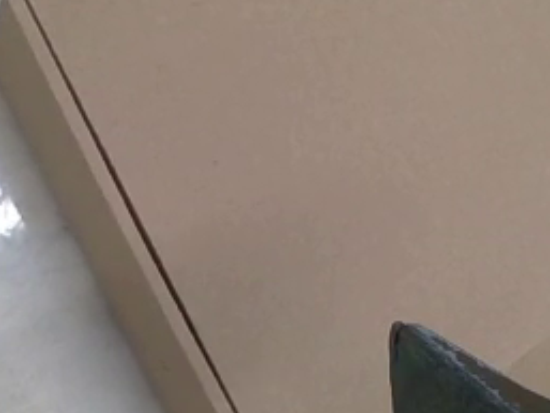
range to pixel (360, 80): 28.7 cm
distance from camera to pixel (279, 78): 27.4 cm
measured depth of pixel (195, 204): 25.5 cm
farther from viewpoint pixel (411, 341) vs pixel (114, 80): pixel (114, 80)
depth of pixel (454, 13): 31.0 cm
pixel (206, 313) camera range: 25.0 cm
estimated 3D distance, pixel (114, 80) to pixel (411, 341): 14.5 cm
